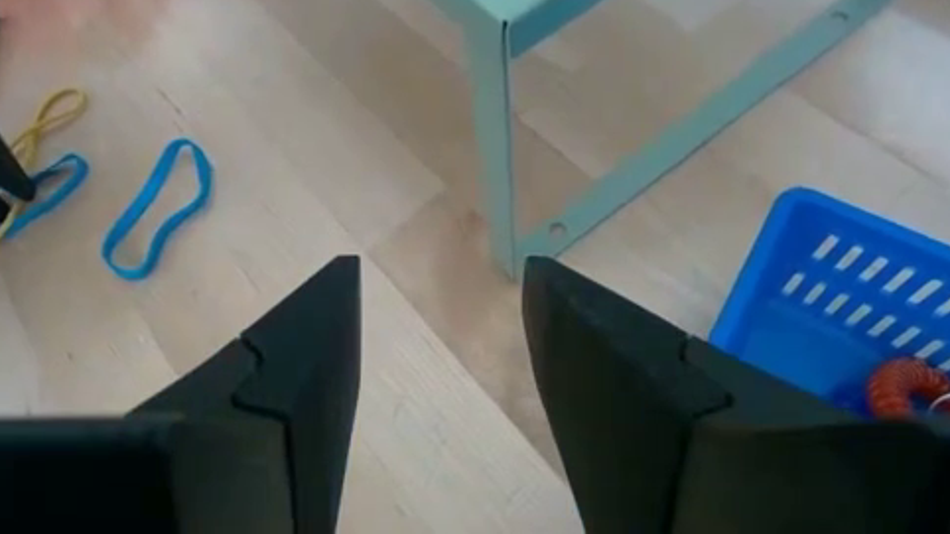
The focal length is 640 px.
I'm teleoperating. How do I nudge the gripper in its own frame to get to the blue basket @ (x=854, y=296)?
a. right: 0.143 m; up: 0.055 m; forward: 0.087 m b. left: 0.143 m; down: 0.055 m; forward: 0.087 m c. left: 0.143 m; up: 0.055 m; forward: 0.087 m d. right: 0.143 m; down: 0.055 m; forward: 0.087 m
d
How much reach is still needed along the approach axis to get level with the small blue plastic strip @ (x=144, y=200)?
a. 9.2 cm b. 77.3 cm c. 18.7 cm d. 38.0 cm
c
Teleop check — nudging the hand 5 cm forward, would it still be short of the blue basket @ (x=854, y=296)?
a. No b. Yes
b
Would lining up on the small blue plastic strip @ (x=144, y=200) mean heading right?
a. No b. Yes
a
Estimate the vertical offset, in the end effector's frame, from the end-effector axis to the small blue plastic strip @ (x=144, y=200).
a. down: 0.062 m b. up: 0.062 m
a
